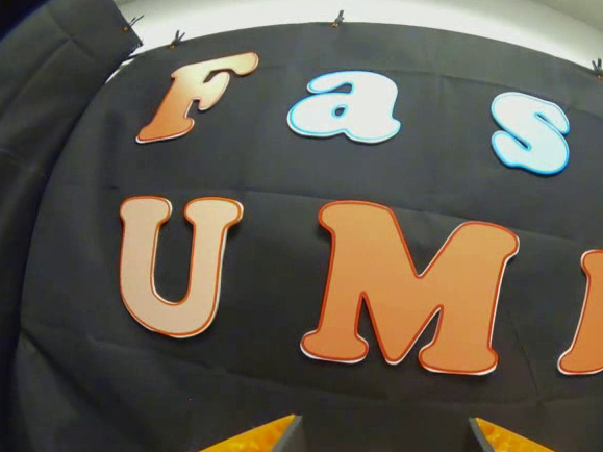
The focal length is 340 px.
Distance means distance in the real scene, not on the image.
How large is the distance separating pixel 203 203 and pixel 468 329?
1.769ft

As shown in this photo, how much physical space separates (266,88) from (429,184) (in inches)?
16.32

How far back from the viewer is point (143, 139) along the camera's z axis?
0.692m

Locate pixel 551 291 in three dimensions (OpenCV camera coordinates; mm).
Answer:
(449, 115, 469)

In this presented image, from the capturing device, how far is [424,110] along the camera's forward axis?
0.584 meters

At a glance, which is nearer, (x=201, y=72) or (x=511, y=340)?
(x=511, y=340)

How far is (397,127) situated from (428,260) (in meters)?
0.288

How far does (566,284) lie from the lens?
463mm

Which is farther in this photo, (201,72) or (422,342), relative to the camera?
(201,72)

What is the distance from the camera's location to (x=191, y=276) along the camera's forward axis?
0.597 m

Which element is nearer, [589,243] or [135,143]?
[589,243]

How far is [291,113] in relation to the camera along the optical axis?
627mm

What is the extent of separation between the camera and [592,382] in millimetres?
396

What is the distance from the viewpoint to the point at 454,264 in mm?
502

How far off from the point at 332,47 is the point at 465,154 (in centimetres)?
41.1

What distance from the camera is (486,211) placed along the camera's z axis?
51.5 cm

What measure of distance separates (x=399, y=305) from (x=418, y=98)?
45.5cm

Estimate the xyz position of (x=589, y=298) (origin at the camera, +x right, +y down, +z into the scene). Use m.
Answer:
(0.538, 0.128, 0.441)

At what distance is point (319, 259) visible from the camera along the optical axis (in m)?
0.555

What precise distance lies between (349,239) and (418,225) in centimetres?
11.7

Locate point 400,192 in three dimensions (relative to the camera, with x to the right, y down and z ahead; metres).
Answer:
(0.165, -0.069, 0.551)
